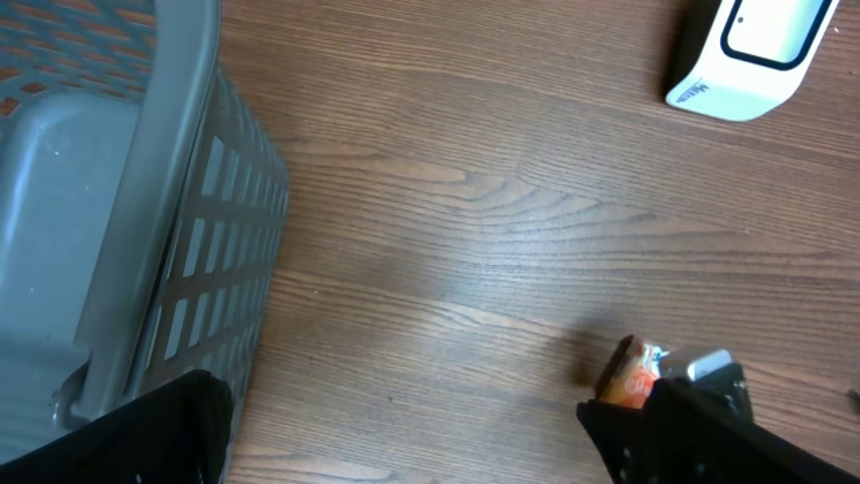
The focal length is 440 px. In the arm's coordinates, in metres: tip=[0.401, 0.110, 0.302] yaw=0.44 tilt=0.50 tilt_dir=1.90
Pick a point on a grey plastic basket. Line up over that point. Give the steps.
Grey plastic basket: pixel (144, 172)
Going straight down, the gripper lands at: (410, 294)
Offset right in the image: about -0.075 m
Offset up in the image: about 0.053 m
Image right, in the arm's axes = (cos(yaw), sin(yaw)) = (cos(0.44), sin(0.44)) = (0.905, 0.426)
Image up, in the arm's axes = (-sin(yaw), cos(yaw)) = (-0.426, 0.905)
Move = offset right * image right + offset up * image up = -0.075 * (0.905, 0.426) + 0.053 * (-0.426, 0.905) = (-0.090, 0.016) m
Target = tip + move = (0.401, 0.110) + (-0.090, 0.016) = (0.311, 0.126) m
Length of the move = sqrt((-0.090)^2 + 0.016^2) = 0.091 m
Lined up already (within 0.02 m)? 0.091 >= 0.02, so no
